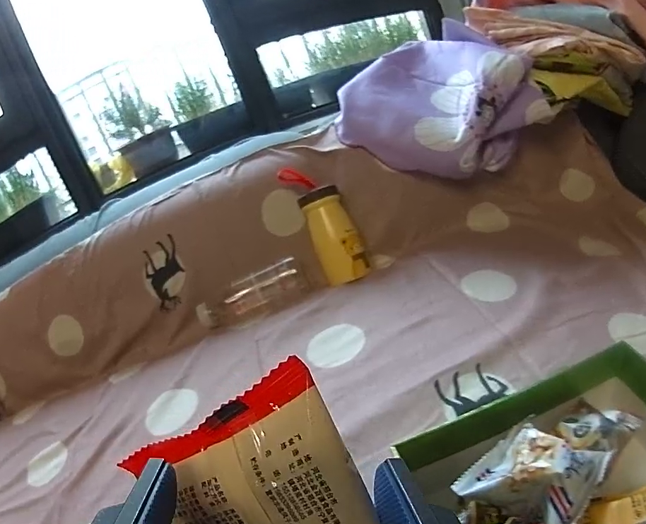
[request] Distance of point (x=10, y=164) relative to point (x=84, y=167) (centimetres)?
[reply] Close to 24 cm.
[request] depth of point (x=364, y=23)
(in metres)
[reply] 1.29 m from the camera.
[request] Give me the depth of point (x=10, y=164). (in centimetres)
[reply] The camera is 104 cm from point (x=10, y=164).
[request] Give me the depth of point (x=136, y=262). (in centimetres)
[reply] Somewhere near 63 cm.
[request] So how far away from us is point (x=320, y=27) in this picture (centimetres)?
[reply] I'd estimate 121 cm.
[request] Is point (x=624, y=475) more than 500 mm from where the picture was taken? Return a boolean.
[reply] false
